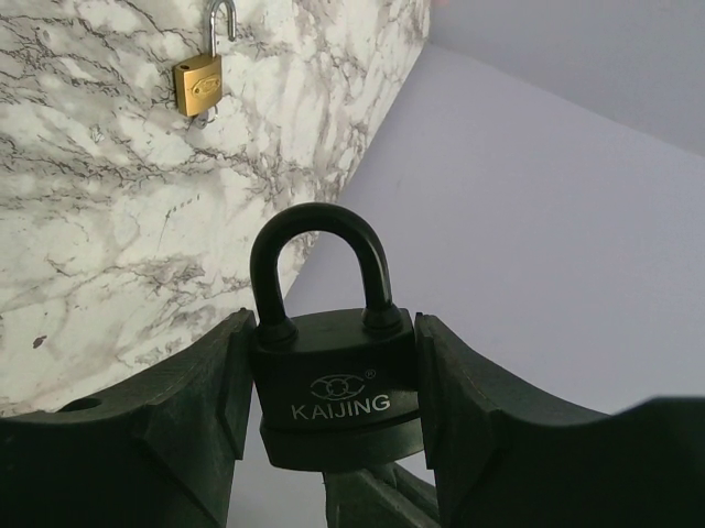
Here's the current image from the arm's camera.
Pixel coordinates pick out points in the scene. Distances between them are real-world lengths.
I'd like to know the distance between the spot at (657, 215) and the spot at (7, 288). 820 mm
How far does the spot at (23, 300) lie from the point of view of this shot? 251 mm
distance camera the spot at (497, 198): 727 mm
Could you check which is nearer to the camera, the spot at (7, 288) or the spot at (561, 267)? The spot at (7, 288)
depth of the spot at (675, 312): 664 mm
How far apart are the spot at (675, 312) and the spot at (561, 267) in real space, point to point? 181 mm
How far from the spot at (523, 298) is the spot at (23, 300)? 651 mm
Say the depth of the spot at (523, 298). 701 mm
